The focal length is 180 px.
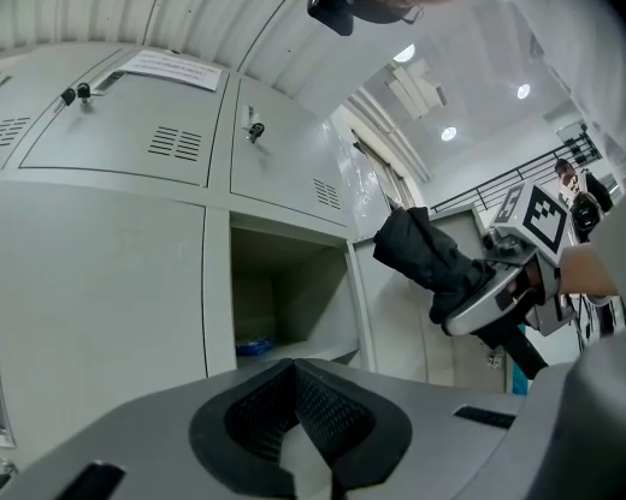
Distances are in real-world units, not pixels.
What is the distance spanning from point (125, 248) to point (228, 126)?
262mm

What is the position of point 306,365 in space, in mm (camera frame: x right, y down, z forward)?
(-2, 64, 89)

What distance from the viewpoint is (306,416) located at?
76 mm

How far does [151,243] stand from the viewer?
0.137 metres

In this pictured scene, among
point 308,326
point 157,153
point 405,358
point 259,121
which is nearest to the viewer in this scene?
point 157,153

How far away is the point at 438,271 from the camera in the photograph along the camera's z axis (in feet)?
0.591

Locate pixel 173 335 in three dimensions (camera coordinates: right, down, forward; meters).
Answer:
(-0.124, 0.075, 0.123)

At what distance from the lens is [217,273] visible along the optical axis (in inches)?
6.93

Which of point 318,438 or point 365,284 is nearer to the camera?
point 318,438

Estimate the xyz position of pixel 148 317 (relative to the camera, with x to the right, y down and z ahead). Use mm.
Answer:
(-143, 56, 114)

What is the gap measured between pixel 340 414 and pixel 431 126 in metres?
6.048

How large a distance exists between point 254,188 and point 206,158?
0.268 ft

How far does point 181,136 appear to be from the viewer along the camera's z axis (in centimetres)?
20.1

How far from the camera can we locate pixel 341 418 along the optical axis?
0.194ft

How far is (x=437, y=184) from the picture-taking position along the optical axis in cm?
506.1

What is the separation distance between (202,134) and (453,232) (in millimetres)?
453

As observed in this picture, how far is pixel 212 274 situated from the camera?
0.171 meters

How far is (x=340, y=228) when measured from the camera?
36.7 cm

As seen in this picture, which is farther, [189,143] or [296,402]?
[189,143]

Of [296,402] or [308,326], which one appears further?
[308,326]

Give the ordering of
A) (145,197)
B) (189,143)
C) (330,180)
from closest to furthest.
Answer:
(145,197) < (189,143) < (330,180)

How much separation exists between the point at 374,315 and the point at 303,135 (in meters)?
0.446

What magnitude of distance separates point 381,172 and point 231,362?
462.8 cm
